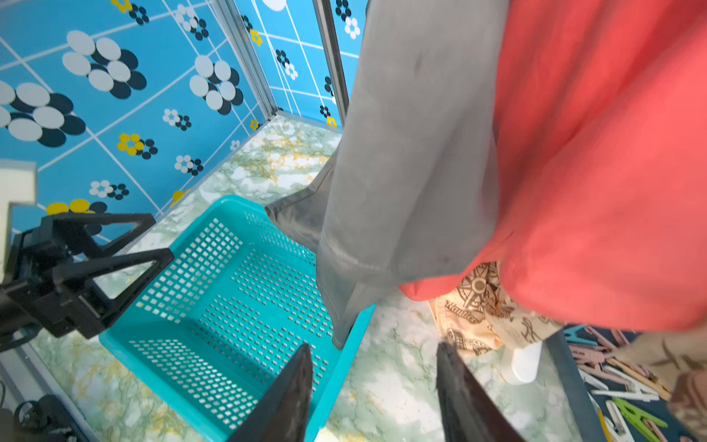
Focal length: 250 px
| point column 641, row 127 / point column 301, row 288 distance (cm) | 46.1 |
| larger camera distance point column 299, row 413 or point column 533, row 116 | point column 533, row 116 |
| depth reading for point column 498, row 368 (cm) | 37.1 |
